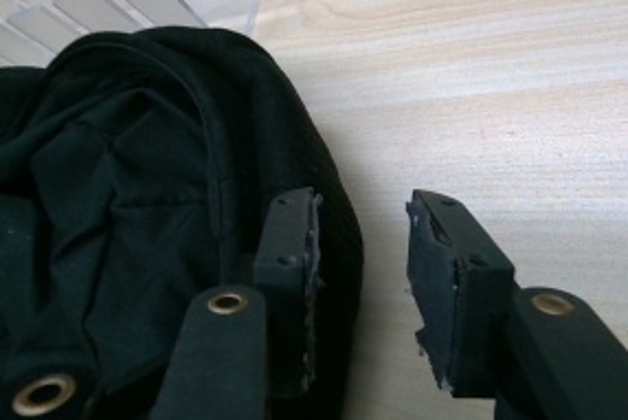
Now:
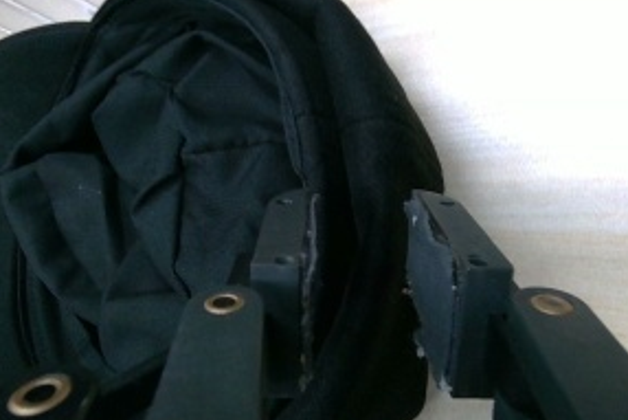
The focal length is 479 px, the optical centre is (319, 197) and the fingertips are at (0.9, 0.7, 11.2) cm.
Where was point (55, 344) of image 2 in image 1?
out of view
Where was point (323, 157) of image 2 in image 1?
[241, 222]
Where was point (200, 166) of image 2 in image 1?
[128, 220]
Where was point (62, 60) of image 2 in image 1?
[11, 103]
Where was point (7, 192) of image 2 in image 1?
out of view
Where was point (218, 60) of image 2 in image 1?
[160, 118]
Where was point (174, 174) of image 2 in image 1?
[100, 227]
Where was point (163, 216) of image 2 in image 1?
[83, 269]
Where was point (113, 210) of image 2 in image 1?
[41, 257]
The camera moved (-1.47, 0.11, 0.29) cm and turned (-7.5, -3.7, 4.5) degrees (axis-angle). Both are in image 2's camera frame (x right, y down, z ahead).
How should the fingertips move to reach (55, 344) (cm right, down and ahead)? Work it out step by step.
Match in image 1: out of view, so can't triangulate
Depth by eye ≈ 22.5 cm
Right of the camera = (x - centre x) · depth / focal length = (55 - 319) · 22.5 / 479 = -12.4 cm
Down from the camera = (y - centre y) · depth / focal length = (344 - 197) · 22.5 / 479 = 6.9 cm
Offset = (right, down, depth) - fingertips = (-12.4, 6.9, 22.5) - (0.9, 0.7, 11.2) = (-13.3, 6.2, 11.3) cm
Would the fingertips close on that exact spot? no
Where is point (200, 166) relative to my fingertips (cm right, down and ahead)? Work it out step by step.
Match in image 1: (128, 220)
Lens distortion: small
Without the rotation = (128, 220) rotated by (7.5, 3.7, -4.5) degrees = (163, 171)
Parallax in x = 163 - 200 = -37 px
Pixels from centre = 163 - 319 = -156 px
Depth = (focal length · move right - pixels from centre · move ahead) / parallax = (479 · (-1.47) - (-156) · 0.29) / (-37) = (-704.13 - (-45.24)) / (-37) = -658.89 / (-37) = 17.8 cm
Right of the camera = (x - centre x) · depth / focal length = (200 - 319) · 17.8 / 479 = -4.4 cm
Down from the camera = (y - centre y) · depth / focal length = (166 - 197) · 17.8 / 479 = -1.2 cm
Offset = (right, down, depth) - fingertips = (-4.4, -1.2, 17.8) - (0.9, 0.7, 11.2) = (-5.3, -1.9, 6.6) cm
Would the fingertips close on that exact spot? no
